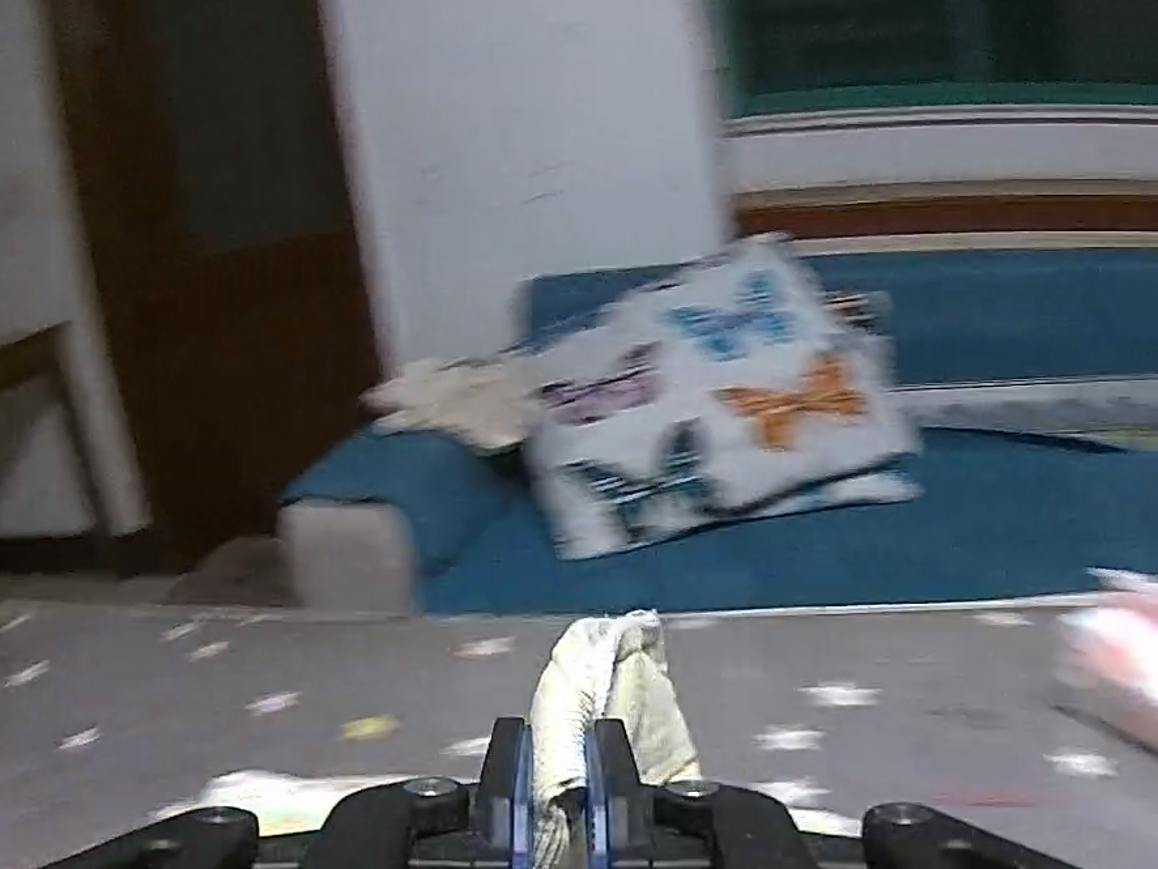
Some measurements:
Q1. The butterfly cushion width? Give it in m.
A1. approximately 0.61 m

